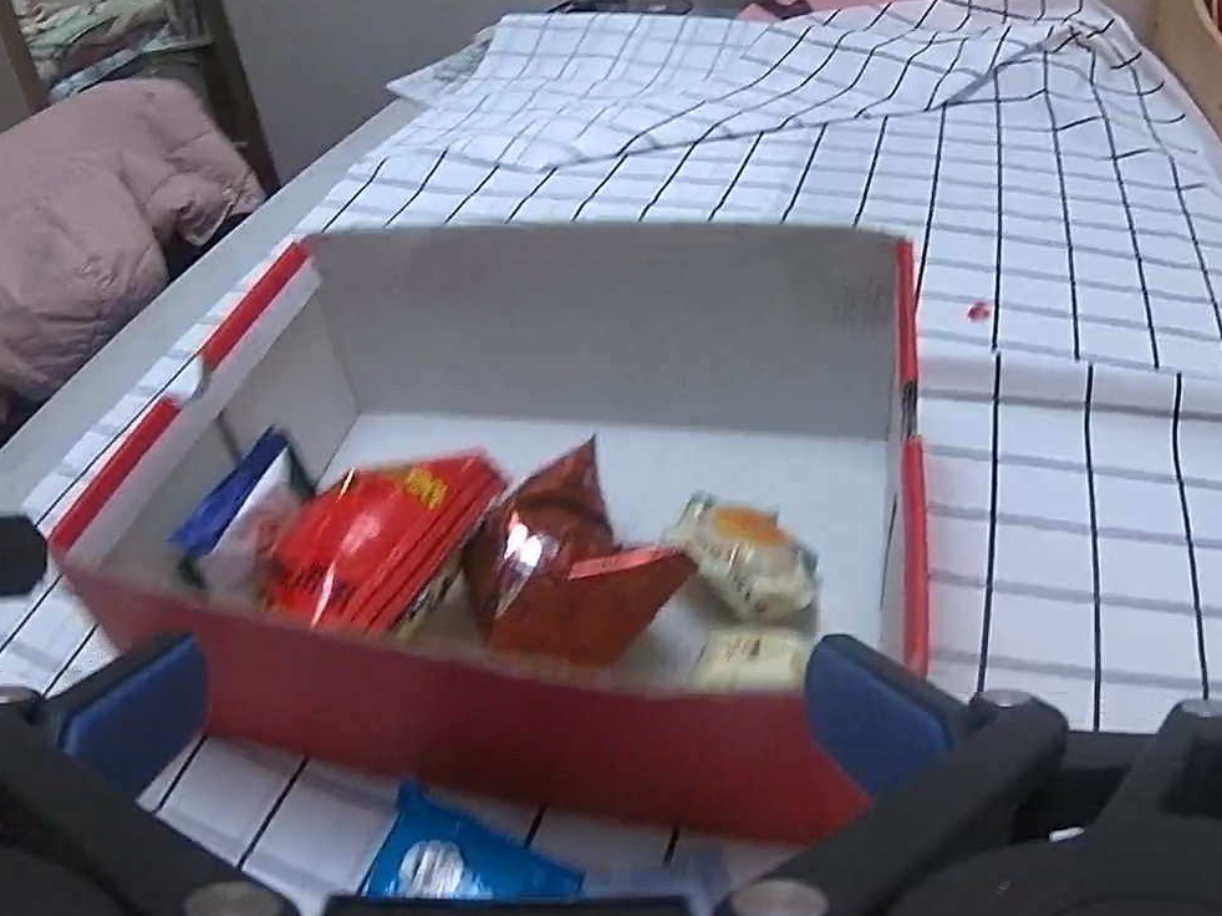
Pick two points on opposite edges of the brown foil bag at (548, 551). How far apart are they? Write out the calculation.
Actual size ≈ 6.9 cm
Edge pixels: (505, 499), (628, 646)
Size in pixels = √((628 - 505)² + (646 - 499)²) = 192 px
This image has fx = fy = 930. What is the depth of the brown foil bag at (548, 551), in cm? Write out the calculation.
Depth = focal length × actual size / size in pixels = 930 × 6.9 / 192 = 33.4 cm
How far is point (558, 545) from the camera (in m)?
0.322
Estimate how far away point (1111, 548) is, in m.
0.328
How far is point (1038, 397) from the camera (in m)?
0.395
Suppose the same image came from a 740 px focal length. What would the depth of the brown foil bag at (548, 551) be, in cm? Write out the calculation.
Depth = focal length × actual size / size in pixels = 740 × 6.9 / 192 = 26.6 cm
